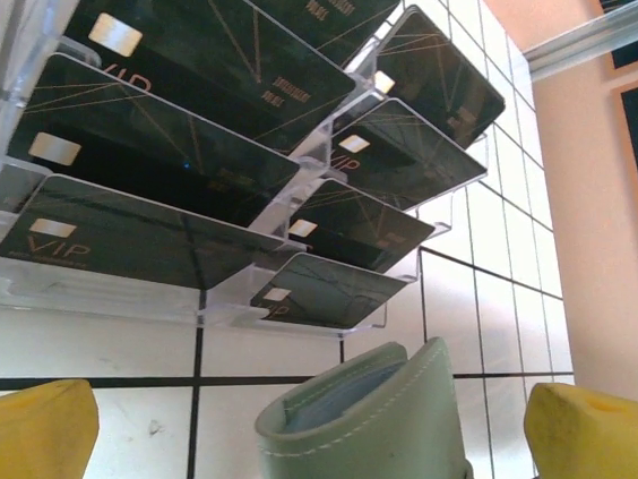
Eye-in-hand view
Tell me how far into the scene the spot at pixel [227, 187] sits, measured from the camera. In cm, please.
Answer: The camera is 15.7 centimetres from the spot at pixel [227, 187].
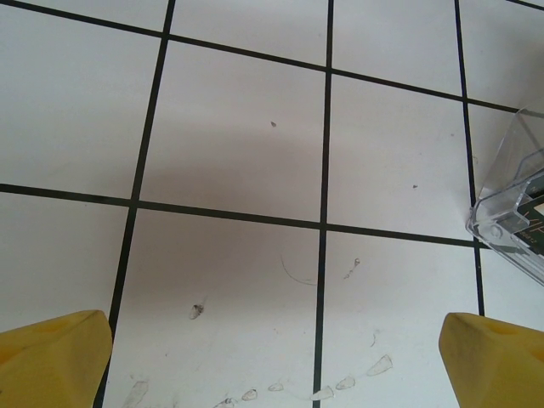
Tell me how far into the scene the spot at pixel [348, 235] sits, measured from the camera. In cm, please.
Answer: The camera is 18.8 centimetres from the spot at pixel [348, 235].
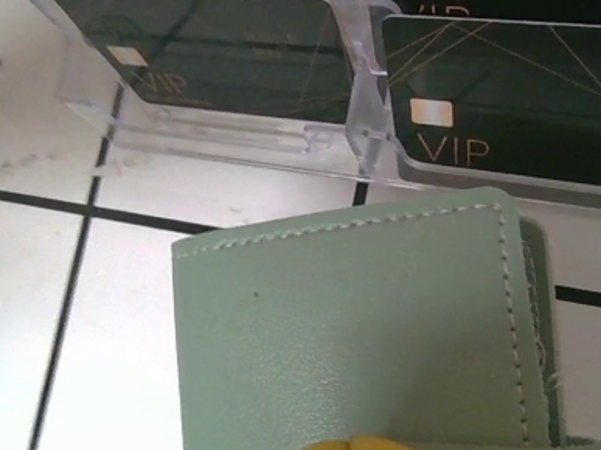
Tell me how far into the scene the spot at pixel [193, 402] sits, measured from the camera. In cm, please.
Answer: The camera is 10.9 centimetres from the spot at pixel [193, 402].
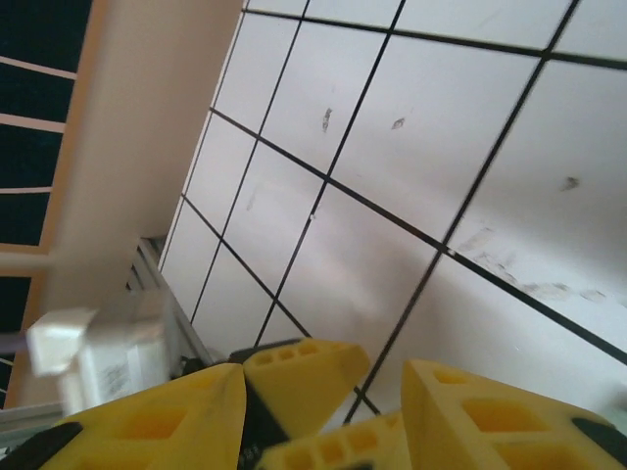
Tell me how far into the scene the spot at pixel [533, 381] sits, measured from the camera. In cm, please.
Answer: The camera is 16.4 centimetres from the spot at pixel [533, 381].
